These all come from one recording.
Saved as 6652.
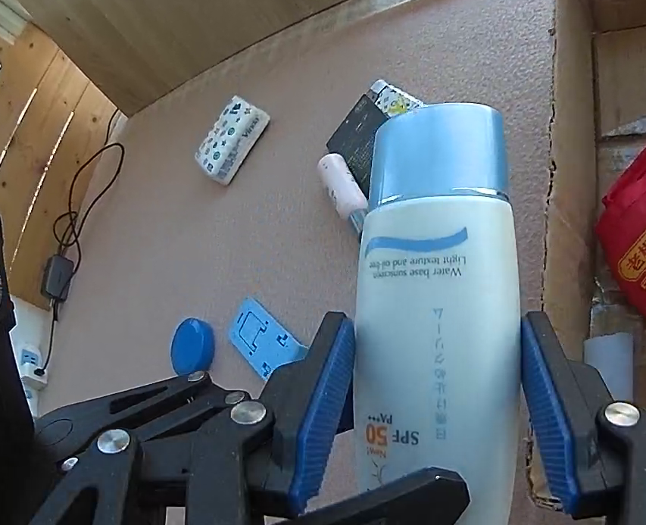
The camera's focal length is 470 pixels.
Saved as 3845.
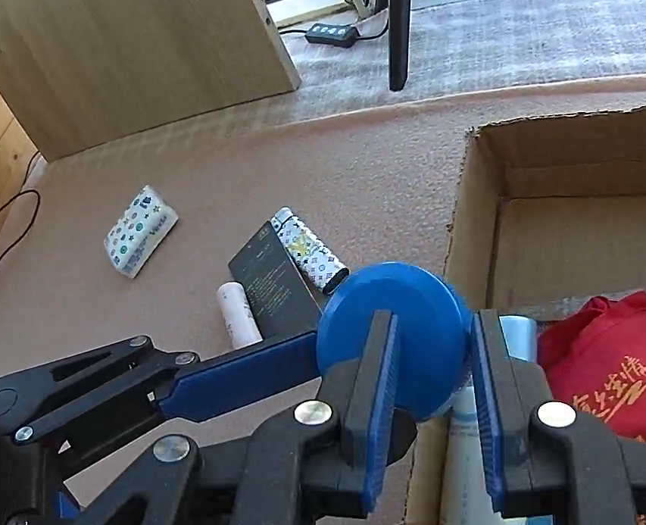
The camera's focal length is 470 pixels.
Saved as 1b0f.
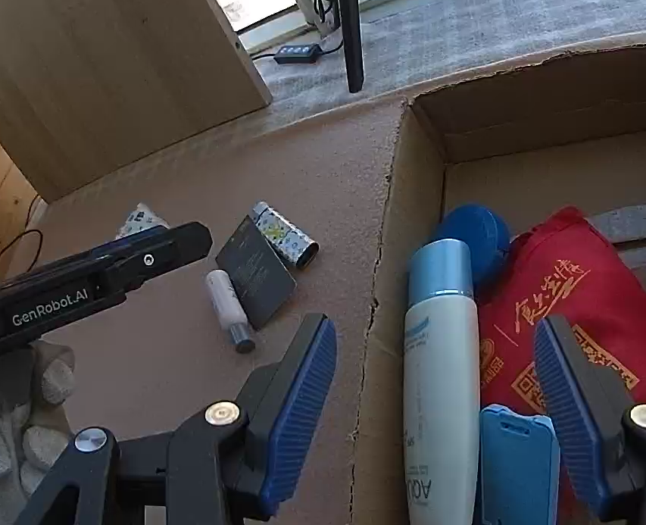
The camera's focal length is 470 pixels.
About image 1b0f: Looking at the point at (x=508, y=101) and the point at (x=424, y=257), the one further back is the point at (x=508, y=101).
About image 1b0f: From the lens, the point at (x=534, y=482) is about 15.1 cm away.
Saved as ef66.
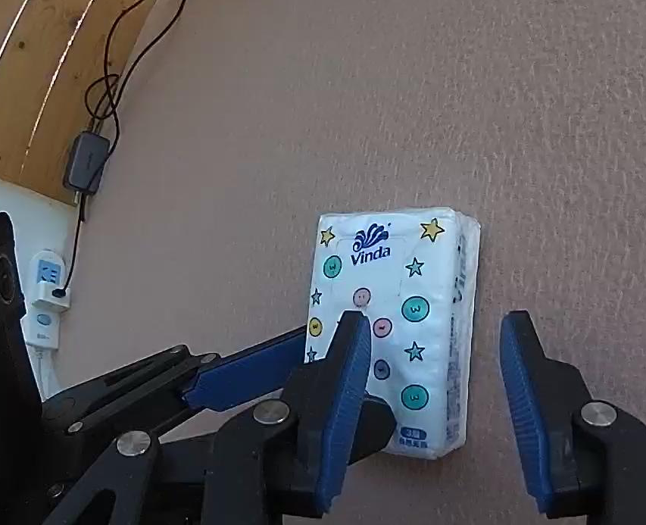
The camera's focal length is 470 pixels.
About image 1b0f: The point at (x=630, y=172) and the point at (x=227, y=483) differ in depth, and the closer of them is the point at (x=227, y=483).
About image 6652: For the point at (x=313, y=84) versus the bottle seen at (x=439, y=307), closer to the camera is the bottle seen at (x=439, y=307).
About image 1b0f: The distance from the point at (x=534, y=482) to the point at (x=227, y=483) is 13.1 cm.
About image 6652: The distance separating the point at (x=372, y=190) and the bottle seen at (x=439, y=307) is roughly 4.0 cm.
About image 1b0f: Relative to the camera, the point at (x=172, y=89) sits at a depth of 49.6 cm.
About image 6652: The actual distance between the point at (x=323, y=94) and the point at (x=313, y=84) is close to 2.3 cm.
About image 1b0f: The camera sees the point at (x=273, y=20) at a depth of 55.7 cm.
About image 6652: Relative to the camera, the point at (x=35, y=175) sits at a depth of 71.9 cm.
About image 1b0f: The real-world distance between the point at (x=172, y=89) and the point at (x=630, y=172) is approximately 47.1 cm.
